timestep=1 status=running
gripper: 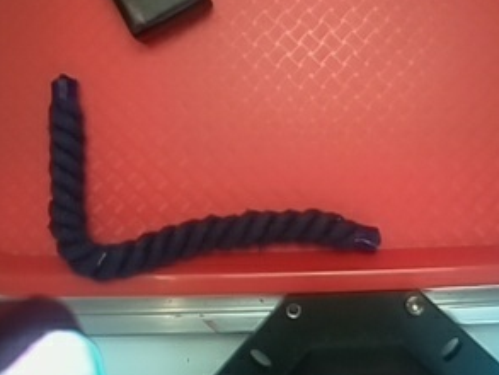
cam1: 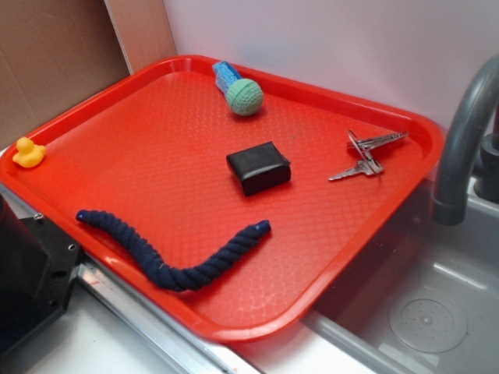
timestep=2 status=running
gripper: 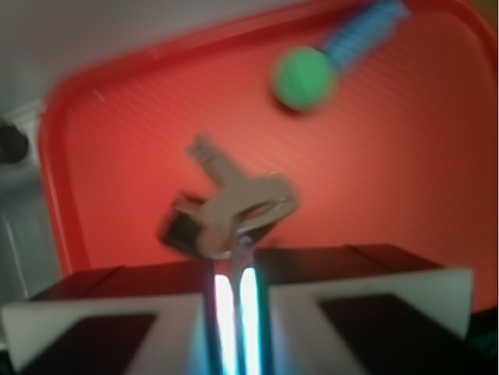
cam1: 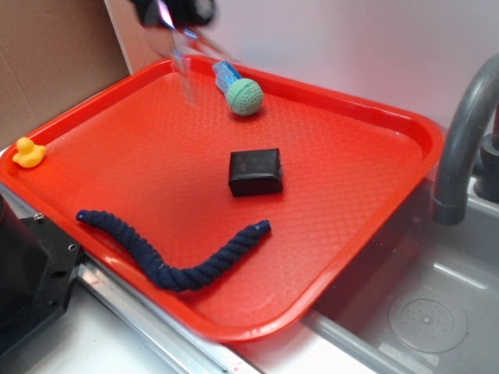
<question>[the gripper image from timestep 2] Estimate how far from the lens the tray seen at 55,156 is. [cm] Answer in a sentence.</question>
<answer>The scene depth at the tray seen at 55,156 is 21.3 cm.</answer>
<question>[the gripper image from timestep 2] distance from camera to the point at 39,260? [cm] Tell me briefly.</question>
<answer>The point at 39,260 sits 22.6 cm from the camera.</answer>
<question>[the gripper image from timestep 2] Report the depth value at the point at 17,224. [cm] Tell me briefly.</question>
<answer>The depth of the point at 17,224 is 23.0 cm.</answer>
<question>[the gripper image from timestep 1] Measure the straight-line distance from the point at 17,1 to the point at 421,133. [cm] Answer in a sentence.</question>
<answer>The Euclidean distance from the point at 17,1 to the point at 421,133 measures 22.7 cm.</answer>
